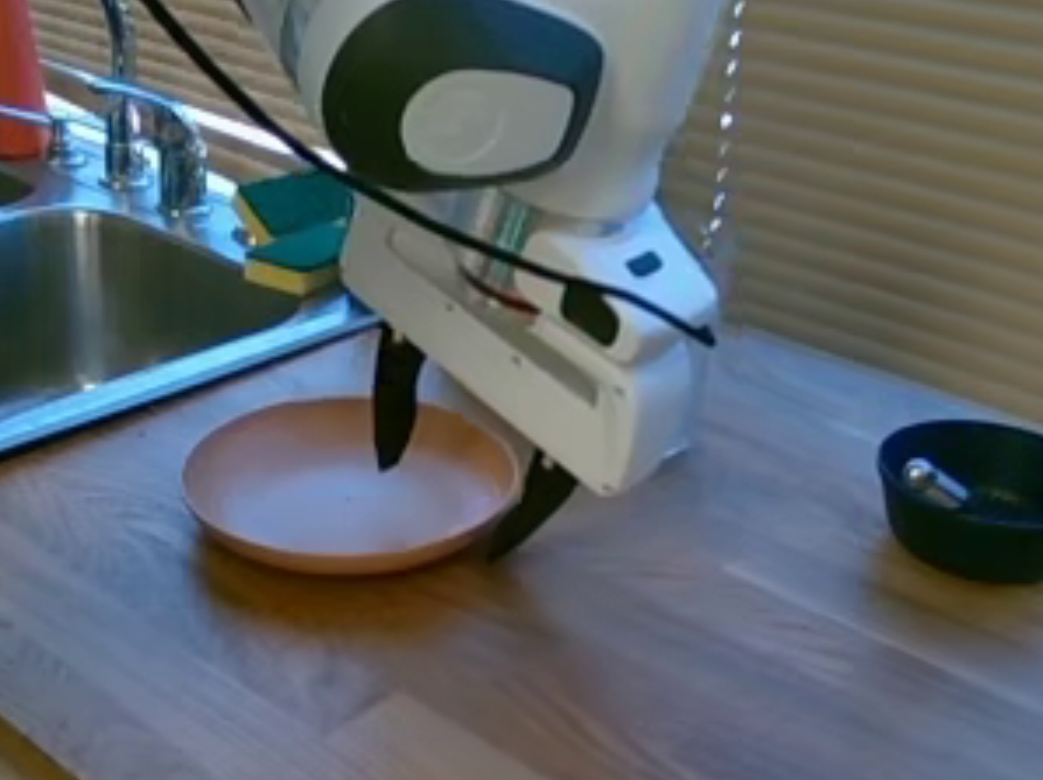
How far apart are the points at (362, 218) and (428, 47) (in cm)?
20.9
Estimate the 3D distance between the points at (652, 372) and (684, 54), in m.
0.133
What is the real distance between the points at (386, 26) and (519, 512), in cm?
28.0
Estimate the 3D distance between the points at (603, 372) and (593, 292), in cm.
4.1
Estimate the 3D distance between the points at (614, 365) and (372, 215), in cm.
16.0
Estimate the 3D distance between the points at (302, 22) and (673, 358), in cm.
21.7
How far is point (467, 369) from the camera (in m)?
0.678
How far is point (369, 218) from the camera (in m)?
0.686
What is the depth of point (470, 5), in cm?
48.5
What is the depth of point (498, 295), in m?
0.628
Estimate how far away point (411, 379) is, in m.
0.722
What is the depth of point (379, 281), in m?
0.699
